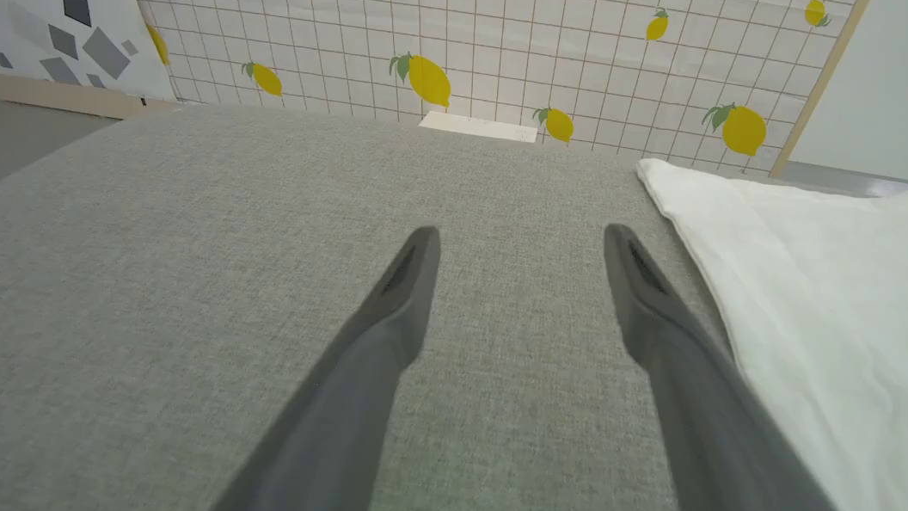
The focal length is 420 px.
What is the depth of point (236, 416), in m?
0.134
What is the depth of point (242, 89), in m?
0.889
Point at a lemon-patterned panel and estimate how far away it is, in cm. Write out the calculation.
Pixel: (506, 19)
Edges: (168, 46), (843, 46)
Apparent size = 843 − 168 = 675 px
Actual size ≈ 126.1 cm
Distance from the camera = focal length × actual size / apparent size = 420 × 126.1 / 675 = 78.5 cm
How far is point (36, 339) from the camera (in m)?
0.151
